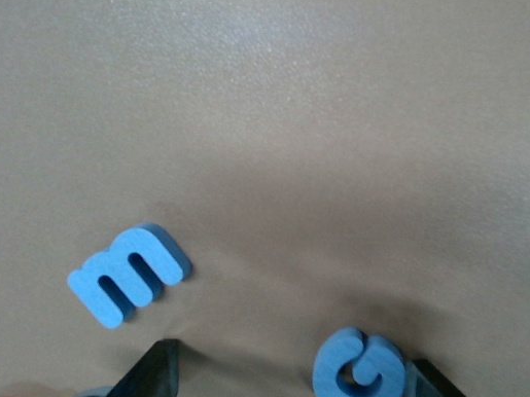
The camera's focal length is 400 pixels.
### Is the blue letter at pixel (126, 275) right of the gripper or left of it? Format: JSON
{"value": "left"}

